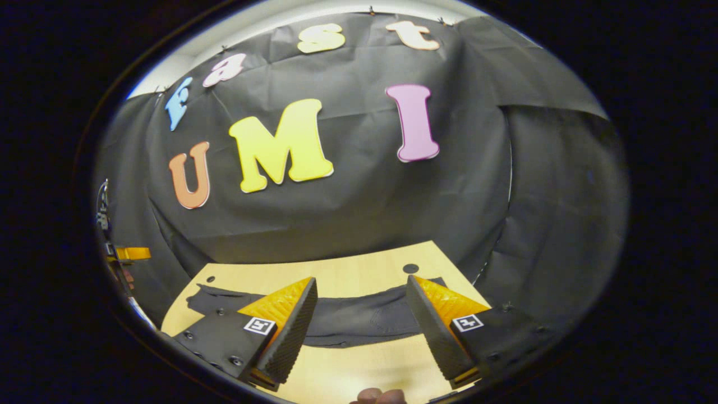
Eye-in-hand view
Query: Compute the depth of the table at (348, 275) in camera coordinates. Reply in plain English.
Result: Close to 564 mm.
Query: From the camera, how far is the spot at (436, 296)? Reply in plain English.
Result: 99 mm, roughly.
Query: distance from camera to the spot at (297, 77)? Reply in plain English.
Result: The camera is 449 mm from the spot at (297, 77).
Query: Depth estimate for the spot at (267, 128), please. Reply in plain English.
Result: Approximately 498 mm.
